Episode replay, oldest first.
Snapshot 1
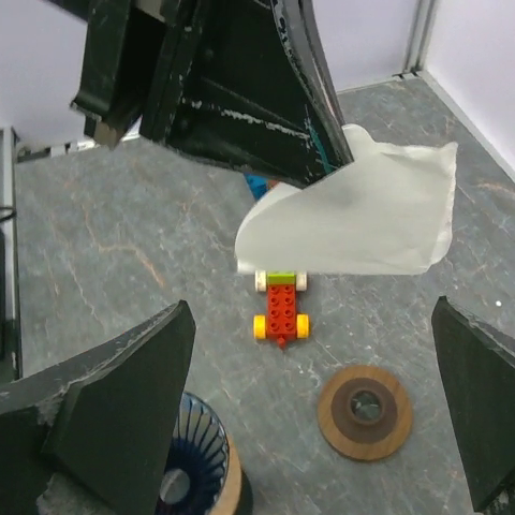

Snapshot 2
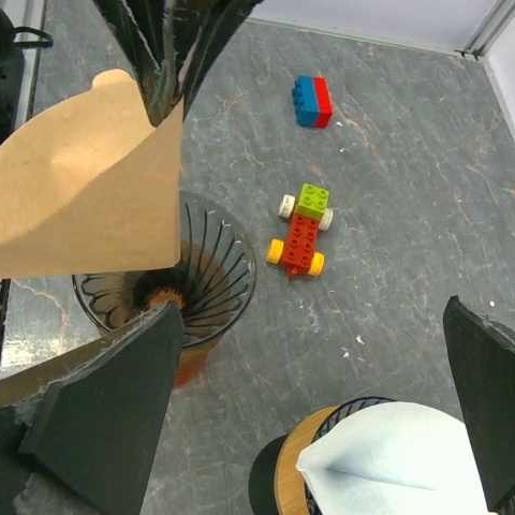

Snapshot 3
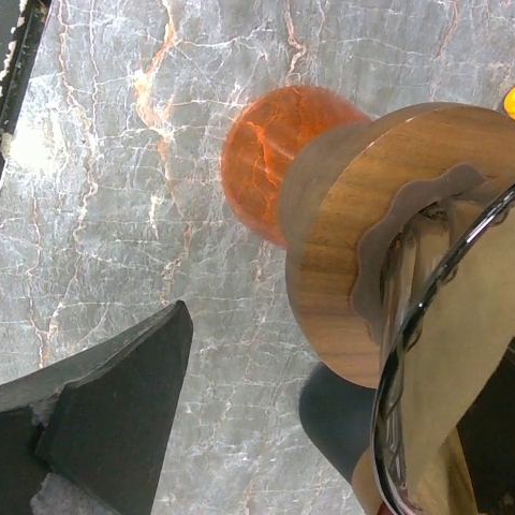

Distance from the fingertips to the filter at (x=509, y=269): 0.082 meters.
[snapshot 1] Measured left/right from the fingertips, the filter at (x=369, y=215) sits 0.023 meters right.
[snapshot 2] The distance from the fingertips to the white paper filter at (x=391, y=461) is 0.183 meters.
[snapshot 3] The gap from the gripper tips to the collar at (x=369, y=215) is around 0.037 meters.
